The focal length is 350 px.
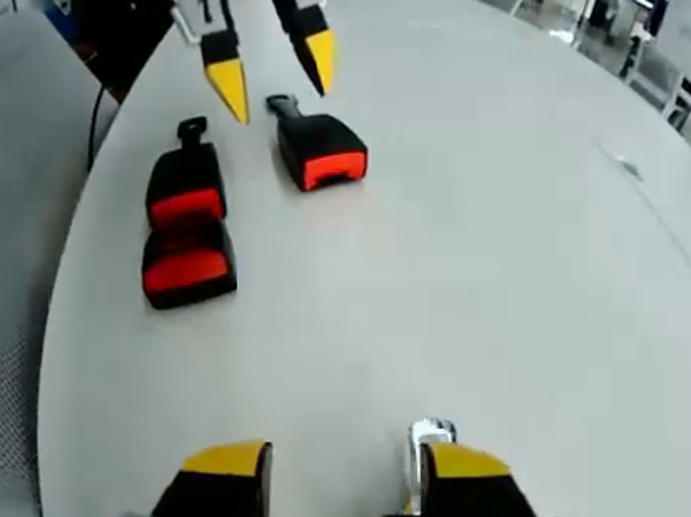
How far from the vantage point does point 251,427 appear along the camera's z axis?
0.476ft

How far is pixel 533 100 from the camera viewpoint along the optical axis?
16.30 inches

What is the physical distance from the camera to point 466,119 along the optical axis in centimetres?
33.8

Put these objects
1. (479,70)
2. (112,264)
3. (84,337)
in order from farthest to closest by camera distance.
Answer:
(479,70) → (112,264) → (84,337)

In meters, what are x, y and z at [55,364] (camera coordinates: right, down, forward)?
(-0.170, 0.058, 0.149)

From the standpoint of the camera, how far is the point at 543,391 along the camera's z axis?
0.17 metres

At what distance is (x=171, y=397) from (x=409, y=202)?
195 millimetres

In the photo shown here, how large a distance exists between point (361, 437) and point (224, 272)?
0.350 ft

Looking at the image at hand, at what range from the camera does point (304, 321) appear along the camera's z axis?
182mm

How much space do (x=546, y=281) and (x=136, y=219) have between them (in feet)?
0.95

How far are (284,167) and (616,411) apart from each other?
28.8 cm

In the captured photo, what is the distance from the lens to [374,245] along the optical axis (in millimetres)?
218

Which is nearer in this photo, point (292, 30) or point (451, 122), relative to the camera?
point (292, 30)

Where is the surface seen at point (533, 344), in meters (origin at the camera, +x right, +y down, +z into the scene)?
(0.111, 0.048, 0.182)

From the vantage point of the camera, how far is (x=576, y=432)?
14.9 cm

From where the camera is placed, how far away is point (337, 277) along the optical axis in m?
0.20

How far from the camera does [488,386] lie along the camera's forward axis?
6.53 inches

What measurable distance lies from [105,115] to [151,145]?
13.2 centimetres

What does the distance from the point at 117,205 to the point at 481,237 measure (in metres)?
0.27

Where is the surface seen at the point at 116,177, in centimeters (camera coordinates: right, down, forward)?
(-19.4, -7.4, 25.1)

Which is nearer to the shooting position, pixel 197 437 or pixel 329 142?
pixel 197 437

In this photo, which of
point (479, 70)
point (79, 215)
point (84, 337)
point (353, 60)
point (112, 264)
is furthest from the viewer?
point (479, 70)

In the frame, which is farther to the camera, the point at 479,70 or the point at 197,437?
the point at 479,70
